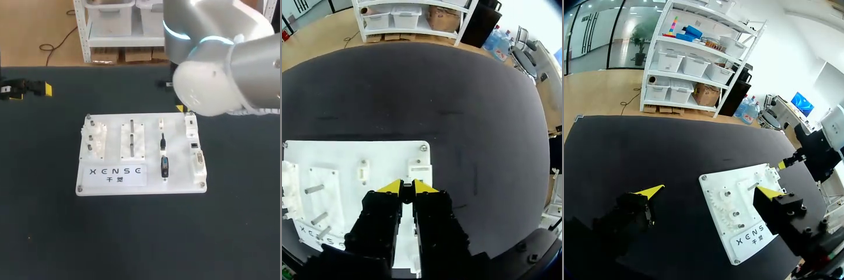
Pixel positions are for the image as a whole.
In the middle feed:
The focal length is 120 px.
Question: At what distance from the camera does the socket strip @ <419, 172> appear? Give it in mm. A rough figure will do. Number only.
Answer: 149

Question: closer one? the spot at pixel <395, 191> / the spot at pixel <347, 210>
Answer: spot at pixel <395, 191>

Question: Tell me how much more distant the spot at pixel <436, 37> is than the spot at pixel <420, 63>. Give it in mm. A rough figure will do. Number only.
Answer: 825

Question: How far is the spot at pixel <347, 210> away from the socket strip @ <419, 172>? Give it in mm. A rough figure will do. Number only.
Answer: 132

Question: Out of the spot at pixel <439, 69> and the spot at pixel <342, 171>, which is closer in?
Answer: spot at pixel <342, 171>

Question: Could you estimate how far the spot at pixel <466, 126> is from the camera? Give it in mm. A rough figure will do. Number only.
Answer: 199

